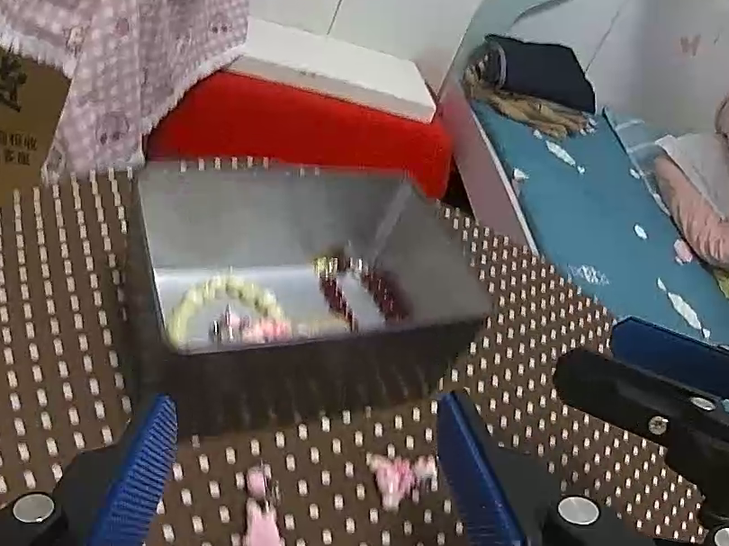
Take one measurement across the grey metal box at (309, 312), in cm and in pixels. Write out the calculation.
Actual span ≈ 11.5 cm
Endpoints: (309, 170), (309, 418)
Span in pixels = 418 − 170 = 248 px
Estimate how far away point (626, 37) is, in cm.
144.6
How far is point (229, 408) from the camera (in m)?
0.210
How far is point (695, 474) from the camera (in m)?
0.110
